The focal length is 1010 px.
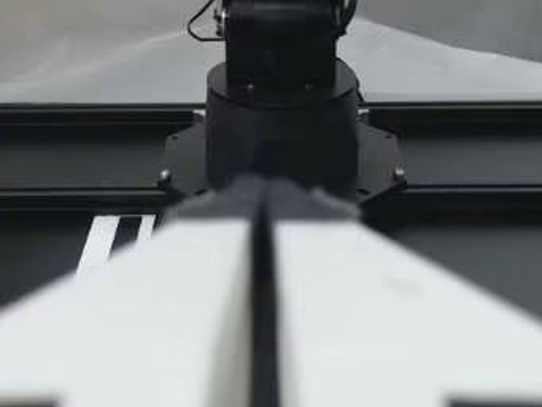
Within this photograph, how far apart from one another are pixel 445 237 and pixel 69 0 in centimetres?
54.8

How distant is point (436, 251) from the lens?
718 millimetres

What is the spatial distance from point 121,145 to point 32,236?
0.174 meters

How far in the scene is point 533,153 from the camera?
34.55 inches

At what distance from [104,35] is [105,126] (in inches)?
8.62

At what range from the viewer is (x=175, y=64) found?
110.8 centimetres

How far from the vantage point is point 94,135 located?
909mm

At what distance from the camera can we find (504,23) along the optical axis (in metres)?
1.133

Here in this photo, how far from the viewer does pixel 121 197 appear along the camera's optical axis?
76.7 centimetres

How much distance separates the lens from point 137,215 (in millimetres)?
766

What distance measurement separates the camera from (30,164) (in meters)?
0.858

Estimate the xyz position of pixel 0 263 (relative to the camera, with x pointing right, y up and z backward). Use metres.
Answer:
(-0.189, -0.042, -0.708)

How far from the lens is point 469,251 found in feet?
2.347

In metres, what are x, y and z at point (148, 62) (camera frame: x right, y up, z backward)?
(-0.135, 0.155, -1.111)

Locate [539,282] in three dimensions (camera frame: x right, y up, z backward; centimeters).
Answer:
(17.9, -5.2, -68.0)
